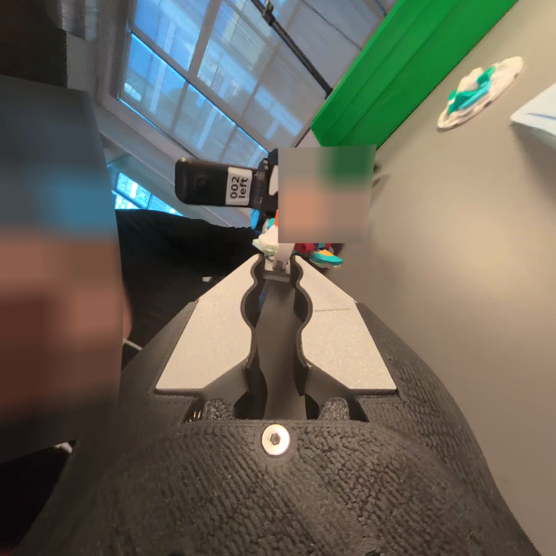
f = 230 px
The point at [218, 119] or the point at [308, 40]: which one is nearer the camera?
the point at [308, 40]
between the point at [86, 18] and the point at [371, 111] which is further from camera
the point at [86, 18]
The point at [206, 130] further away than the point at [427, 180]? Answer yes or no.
yes
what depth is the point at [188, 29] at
2.32 meters
